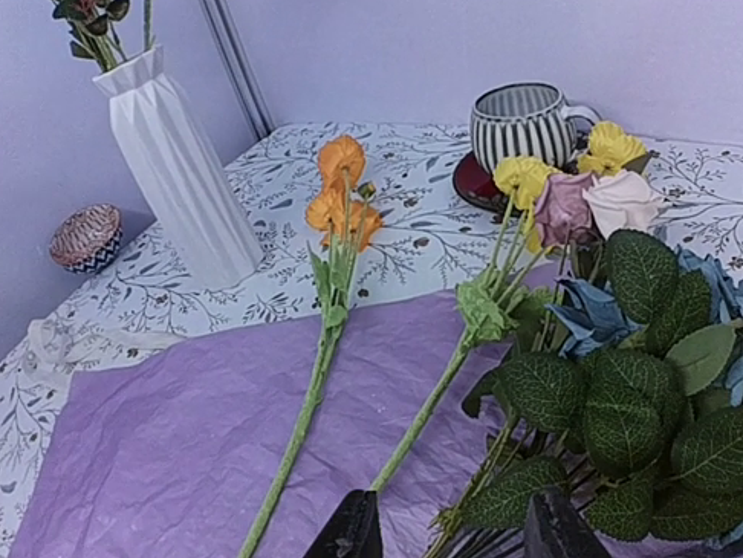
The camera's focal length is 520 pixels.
Does the extended centerline of the gripper come within 2 inches of the stem at (462,352)? Answer yes or no.
=> no
how far is the grey striped mug at (523,120) off the gripper centerline, left or right (inches)? Positive means right.
=> 2.7
Estimate how far the white vase at (176,168) sits to the left or right of the gripper tips. In inches, please. Positive means right.
=> -9.2
how far in front of the tool tip is the grey striped mug at (523,120), along the approach
In inches, please.
=> 15.1
